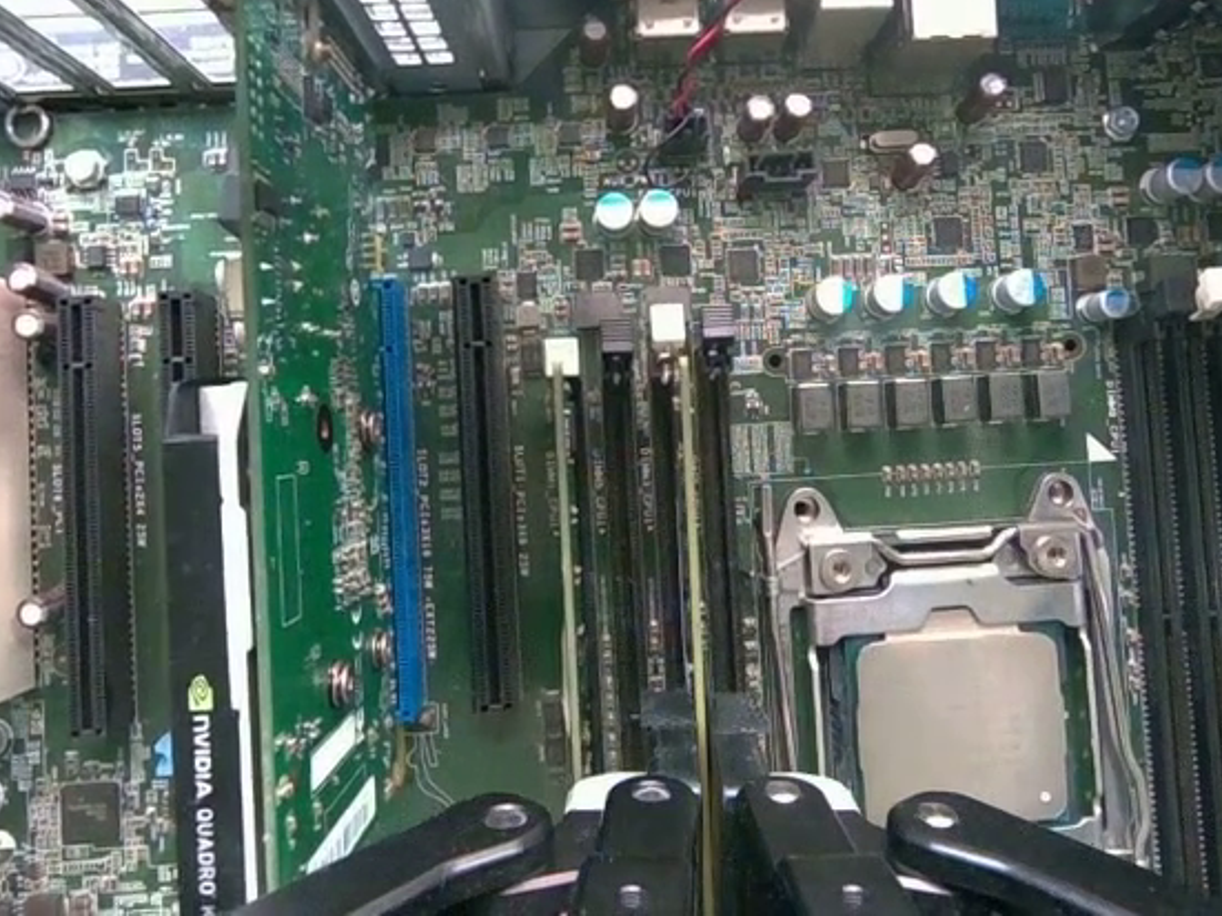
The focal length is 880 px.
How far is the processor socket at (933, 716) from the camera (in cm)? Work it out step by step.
Actual size: about 4.4 cm
Edges: (856, 718), (1065, 713)
Size in pixels = sqrt((1065 - 856)^2 + (718 - 713)^2) = 209 px
Depth = focal length * actual size / size in pixels = 880 * 4.4 / 209 = 18.5 cm
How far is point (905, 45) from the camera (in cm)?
17.1
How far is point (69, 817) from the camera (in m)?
0.182
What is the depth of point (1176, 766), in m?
0.188
